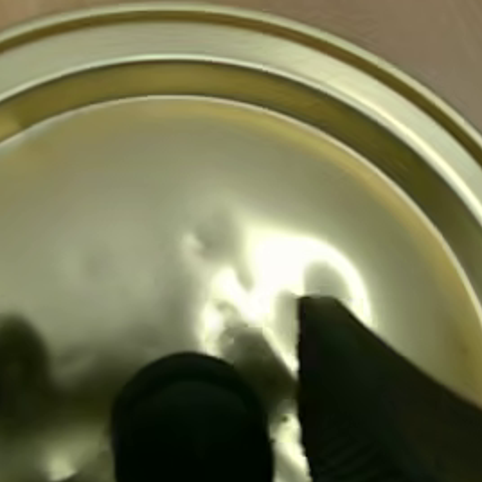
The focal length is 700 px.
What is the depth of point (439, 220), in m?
0.149
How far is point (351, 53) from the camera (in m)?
0.151
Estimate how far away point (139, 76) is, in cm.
14.5
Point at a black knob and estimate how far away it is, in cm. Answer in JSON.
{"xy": [191, 448], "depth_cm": 11.1}
